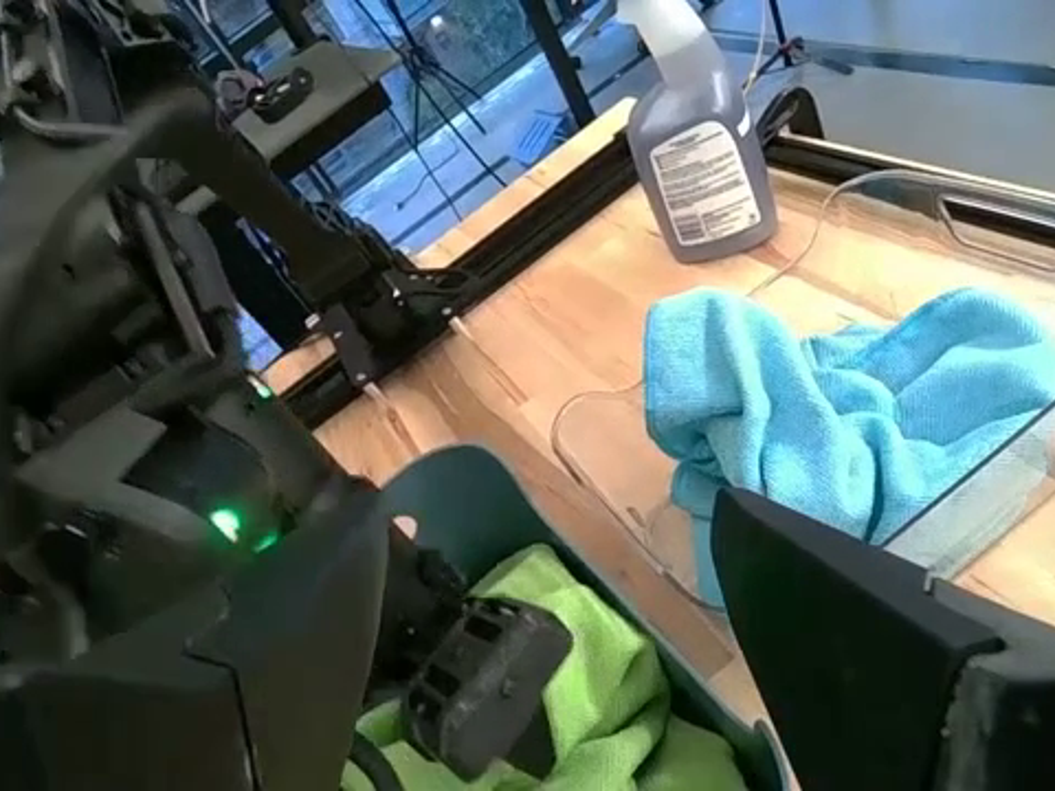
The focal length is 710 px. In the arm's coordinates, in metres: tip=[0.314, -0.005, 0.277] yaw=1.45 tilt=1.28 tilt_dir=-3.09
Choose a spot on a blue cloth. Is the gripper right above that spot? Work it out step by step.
Blue cloth: pixel (842, 420)
Spot straight below the gripper: below the image
Gap right in the image: about 0.067 m
Gap up in the image: about 0.189 m
Image right, in the arm's axes = (cos(yaw), sin(yaw)) = (cos(1.45), sin(1.45)) = (0.121, 0.993)
Image up, in the arm's axes = (-sin(yaw), cos(yaw)) = (-0.993, 0.121)
Move = gap right * image right + gap up * image up = 0.067 * (0.121, 0.993) + 0.189 * (-0.993, 0.121) = (-0.180, 0.089) m
New position = tip + move = (0.314, -0.005) + (-0.180, 0.089) = (0.134, 0.084) m
Length of the move = sqrt((-0.180)^2 + 0.089^2) = 0.201 m
Lined up (within 0.02 m)? 0.201 >= 0.02, so no
